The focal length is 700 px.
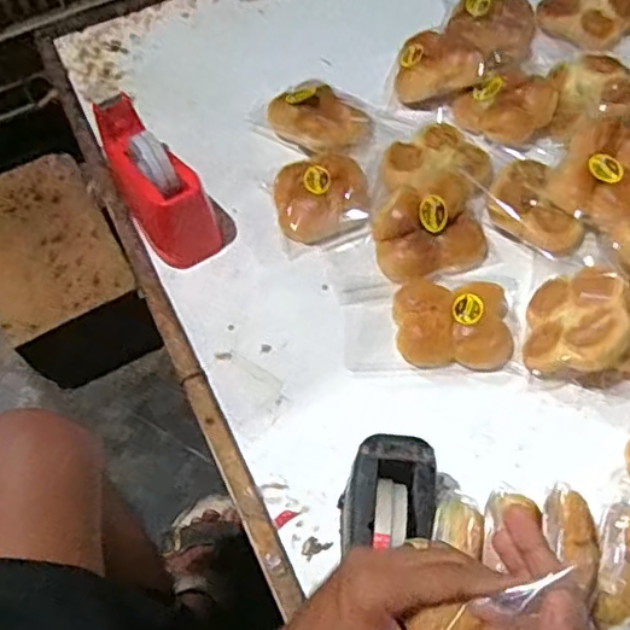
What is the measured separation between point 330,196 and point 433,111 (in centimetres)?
20.6

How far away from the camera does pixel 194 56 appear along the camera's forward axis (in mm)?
994

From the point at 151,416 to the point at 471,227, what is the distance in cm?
51.8

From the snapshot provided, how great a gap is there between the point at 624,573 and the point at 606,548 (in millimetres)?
24

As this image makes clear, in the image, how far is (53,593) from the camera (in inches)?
16.82

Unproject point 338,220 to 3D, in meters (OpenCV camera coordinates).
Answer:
(0.029, -0.107, 0.821)

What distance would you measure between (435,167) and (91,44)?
1.741 feet

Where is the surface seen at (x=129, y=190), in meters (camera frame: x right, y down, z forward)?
(-0.217, -0.144, 0.846)

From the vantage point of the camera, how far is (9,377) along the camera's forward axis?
1033 mm

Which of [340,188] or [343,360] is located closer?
[343,360]

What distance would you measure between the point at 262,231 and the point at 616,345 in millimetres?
415

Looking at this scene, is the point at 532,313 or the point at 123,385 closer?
the point at 532,313

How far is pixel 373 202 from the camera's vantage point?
0.84 meters

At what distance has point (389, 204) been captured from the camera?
78.2 cm

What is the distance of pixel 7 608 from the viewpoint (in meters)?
0.42

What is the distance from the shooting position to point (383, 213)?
784 millimetres

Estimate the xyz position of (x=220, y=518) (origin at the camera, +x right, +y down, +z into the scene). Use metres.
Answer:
(-0.124, 0.270, 0.903)

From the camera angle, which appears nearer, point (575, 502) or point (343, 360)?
point (575, 502)

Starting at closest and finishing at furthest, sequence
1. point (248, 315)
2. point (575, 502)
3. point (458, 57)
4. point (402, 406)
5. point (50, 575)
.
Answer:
point (50, 575) → point (575, 502) → point (402, 406) → point (248, 315) → point (458, 57)

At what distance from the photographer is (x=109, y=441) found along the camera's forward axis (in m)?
0.97

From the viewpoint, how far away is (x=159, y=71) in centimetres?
98.2

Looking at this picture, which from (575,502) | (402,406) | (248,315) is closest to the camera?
(575,502)

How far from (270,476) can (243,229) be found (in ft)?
1.02
